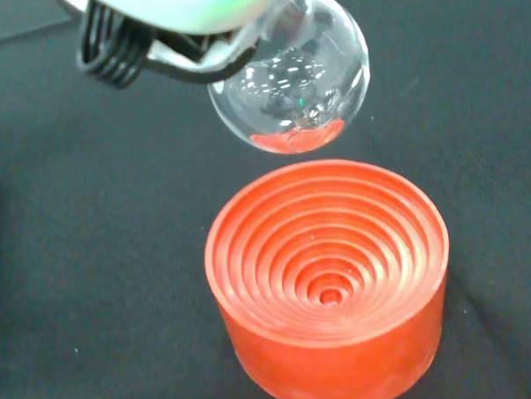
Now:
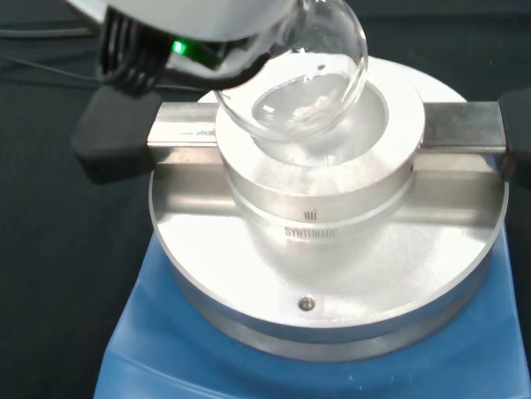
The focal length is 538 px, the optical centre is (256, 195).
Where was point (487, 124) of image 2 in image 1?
out of view
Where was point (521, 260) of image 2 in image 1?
out of view
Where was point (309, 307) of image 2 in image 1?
out of view
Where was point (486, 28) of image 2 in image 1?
[19, 42]
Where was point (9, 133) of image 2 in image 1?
out of view
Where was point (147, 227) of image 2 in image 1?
out of view
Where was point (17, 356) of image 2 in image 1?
out of view
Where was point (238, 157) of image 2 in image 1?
out of view
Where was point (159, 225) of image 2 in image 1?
out of view
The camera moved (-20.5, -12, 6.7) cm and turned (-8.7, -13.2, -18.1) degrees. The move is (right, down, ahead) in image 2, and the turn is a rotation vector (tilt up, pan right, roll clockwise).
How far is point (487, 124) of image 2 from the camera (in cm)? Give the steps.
Match in image 1: out of view, so can't triangulate
Depth ~ 20.0 cm
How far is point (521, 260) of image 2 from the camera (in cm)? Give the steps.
Match in image 1: out of view, so can't triangulate
Depth ~ 28.8 cm
